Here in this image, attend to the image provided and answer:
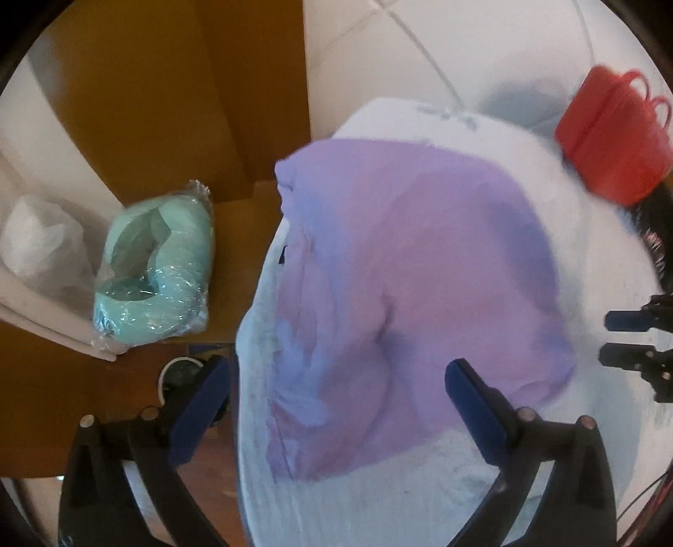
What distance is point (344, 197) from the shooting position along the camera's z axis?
0.208m

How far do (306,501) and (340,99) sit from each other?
61.6cm

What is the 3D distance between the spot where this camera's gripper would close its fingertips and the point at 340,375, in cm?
3.6

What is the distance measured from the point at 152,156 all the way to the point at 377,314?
1.643 ft

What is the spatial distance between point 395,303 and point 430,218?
8.3 cm

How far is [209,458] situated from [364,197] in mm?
959

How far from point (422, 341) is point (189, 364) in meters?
0.743

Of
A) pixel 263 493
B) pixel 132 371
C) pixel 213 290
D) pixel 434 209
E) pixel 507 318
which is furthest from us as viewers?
pixel 132 371

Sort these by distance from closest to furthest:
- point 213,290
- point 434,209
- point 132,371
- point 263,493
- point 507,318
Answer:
1. point 263,493
2. point 507,318
3. point 434,209
4. point 213,290
5. point 132,371

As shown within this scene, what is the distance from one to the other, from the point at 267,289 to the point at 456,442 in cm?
18.7

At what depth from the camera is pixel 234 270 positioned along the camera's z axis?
0.427m

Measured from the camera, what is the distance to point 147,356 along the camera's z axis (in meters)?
0.836

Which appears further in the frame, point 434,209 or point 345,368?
point 434,209

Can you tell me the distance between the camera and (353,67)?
0.375 metres

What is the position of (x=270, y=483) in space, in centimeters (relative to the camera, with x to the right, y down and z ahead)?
(-4.4, 13.6, 13.6)

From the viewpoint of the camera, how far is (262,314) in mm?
198

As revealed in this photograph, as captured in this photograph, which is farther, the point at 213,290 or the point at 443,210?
the point at 213,290

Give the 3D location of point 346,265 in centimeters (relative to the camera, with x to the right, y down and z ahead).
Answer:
(0.9, -1.3, 18.4)

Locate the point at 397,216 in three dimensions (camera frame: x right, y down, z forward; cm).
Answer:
(5.1, -5.5, 20.2)

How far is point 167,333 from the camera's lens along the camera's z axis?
0.331 meters

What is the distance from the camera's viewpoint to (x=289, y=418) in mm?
152

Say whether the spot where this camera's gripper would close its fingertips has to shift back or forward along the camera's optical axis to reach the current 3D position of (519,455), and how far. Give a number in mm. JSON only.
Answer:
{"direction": "back", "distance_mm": 82}

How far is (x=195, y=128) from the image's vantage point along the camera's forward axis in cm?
34.6

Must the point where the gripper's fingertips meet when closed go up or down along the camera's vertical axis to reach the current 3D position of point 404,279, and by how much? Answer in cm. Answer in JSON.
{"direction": "up", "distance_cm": 3.9}

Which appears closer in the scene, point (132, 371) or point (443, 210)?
point (443, 210)

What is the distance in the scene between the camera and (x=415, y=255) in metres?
0.190

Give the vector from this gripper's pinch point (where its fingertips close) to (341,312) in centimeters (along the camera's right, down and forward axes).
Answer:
(0.5, -1.6, 4.2)
